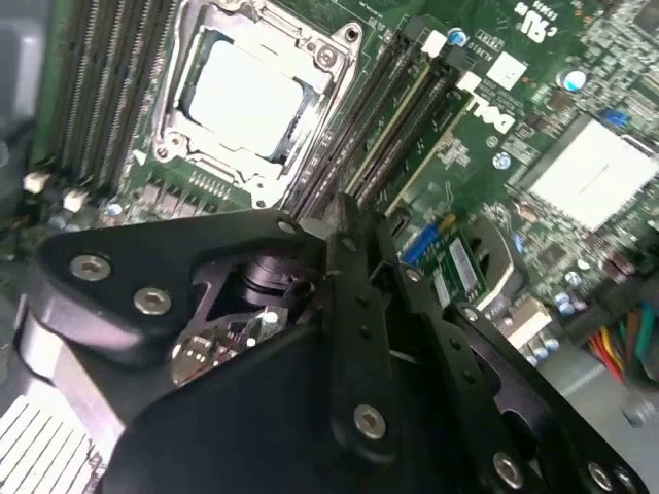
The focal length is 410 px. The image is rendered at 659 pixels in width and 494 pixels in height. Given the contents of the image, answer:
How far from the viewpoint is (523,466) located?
2.65 inches

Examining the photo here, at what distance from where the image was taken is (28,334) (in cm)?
7.2

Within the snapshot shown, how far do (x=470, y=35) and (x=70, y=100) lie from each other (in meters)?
0.187

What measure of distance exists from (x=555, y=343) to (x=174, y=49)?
0.868 feet

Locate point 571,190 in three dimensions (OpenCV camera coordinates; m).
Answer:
(0.118, -0.026, 0.195)

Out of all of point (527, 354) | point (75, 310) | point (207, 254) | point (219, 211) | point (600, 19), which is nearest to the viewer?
point (75, 310)

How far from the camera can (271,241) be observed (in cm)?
10.5

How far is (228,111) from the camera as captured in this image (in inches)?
7.39

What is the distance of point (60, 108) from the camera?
197 millimetres

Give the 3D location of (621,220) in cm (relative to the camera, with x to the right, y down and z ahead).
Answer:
(15.5, -1.3, 21.3)

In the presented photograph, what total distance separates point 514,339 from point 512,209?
81mm

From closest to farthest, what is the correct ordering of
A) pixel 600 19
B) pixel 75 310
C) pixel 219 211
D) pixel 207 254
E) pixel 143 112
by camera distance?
pixel 75 310 < pixel 207 254 < pixel 600 19 < pixel 143 112 < pixel 219 211

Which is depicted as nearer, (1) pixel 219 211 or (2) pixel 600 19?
(2) pixel 600 19

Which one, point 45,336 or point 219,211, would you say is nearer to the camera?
point 45,336

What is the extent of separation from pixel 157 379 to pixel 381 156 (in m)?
0.156

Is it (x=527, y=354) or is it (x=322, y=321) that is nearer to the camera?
(x=322, y=321)

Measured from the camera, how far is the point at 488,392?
8.2 cm

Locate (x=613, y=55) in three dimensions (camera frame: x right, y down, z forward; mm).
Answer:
(122, -81, 172)

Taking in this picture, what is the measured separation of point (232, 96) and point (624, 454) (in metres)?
0.258

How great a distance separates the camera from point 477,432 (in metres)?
0.070

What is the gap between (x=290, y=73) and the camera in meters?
0.178

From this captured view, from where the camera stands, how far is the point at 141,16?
17.3 centimetres

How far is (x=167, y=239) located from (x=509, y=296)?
12.8 cm
